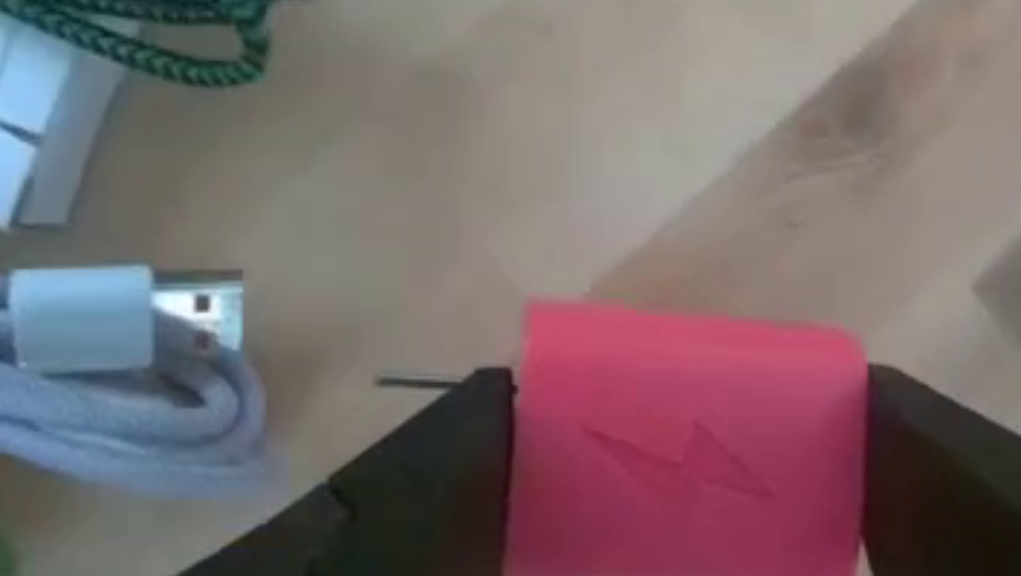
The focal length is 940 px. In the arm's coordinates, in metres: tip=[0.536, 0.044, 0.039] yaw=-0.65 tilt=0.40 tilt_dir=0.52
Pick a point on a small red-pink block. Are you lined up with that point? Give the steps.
Small red-pink block: at (684, 458)
Where the gripper would land: (685, 400)
Error right in the image ≈ -0.002 m
Error up in the image ≈ -0.005 m
Image right, in the arm's axes = (cos(yaw), sin(yaw)) = (cos(-0.65), sin(-0.65)) = (0.796, -0.605)
Image up, in the arm's axes = (-sin(yaw), cos(yaw)) = (0.605, 0.796)
Move = error right × image right + error up × image up = -0.002 × (0.796, -0.605) + (-0.005) × (0.605, 0.796) = (-0.005, -0.003) m
Target = tip + move = (0.536, 0.044) + (-0.005, -0.003) = (0.531, 0.041) m
Distance to move = √((-0.005)² + (-0.003)²) = 0.006 m
Lined up (within 0.02 m)? 0.006 < 0.02, so yes
